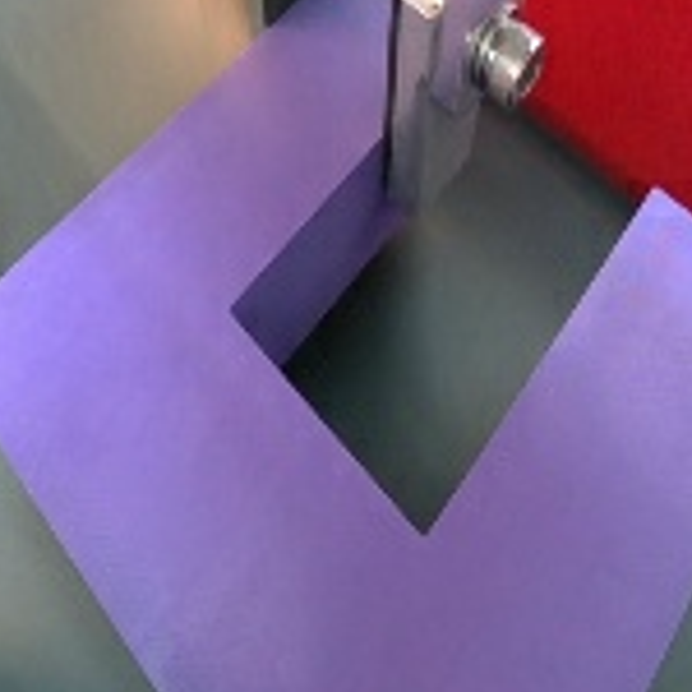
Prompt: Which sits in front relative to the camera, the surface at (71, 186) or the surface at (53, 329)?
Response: the surface at (53, 329)

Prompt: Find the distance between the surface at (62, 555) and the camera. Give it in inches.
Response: 5.6 inches

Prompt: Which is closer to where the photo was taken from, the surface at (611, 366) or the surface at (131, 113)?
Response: the surface at (611, 366)

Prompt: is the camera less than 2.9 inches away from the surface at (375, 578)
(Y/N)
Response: N

